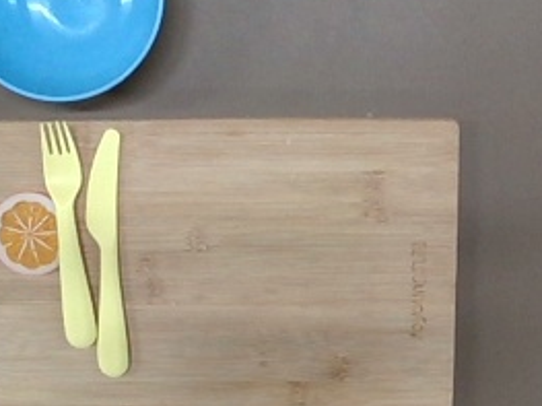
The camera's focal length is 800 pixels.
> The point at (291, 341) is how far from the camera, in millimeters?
562 millimeters
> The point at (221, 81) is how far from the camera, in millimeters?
548 millimeters
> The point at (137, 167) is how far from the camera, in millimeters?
548 millimeters
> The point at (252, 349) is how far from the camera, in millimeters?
565 millimeters
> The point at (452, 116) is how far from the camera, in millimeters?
545 millimeters
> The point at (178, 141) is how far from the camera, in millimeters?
543 millimeters
